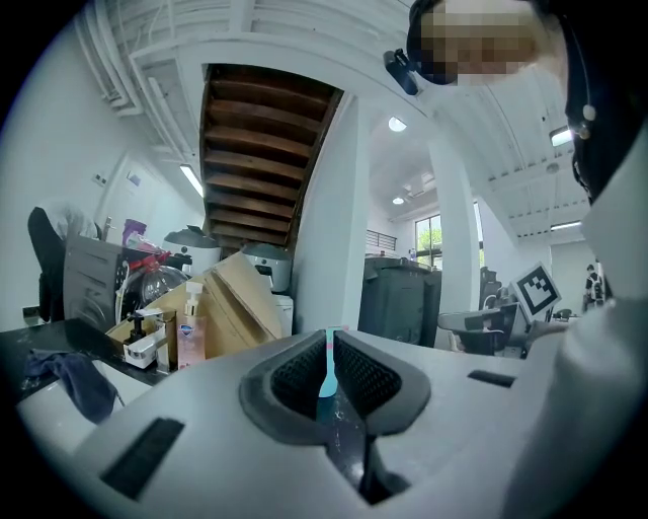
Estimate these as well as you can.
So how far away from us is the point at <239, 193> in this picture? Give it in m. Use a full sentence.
The depth of the point at <239, 193> is 1.722 metres.
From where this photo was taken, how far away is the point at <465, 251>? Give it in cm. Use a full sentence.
The estimated depth of the point at <465, 251> from the camera is 85.7 centimetres.
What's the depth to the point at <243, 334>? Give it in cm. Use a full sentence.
In this image, the depth of the point at <243, 334> is roughly 33.9 centimetres.
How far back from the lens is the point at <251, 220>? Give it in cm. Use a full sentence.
From the lens, the point at <251, 220> is about 199.9 centimetres away.
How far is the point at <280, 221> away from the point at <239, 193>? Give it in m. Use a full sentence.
From the point at <280, 221> to the point at <239, 193> it is 0.691 metres.
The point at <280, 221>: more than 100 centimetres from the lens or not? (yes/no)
Yes.
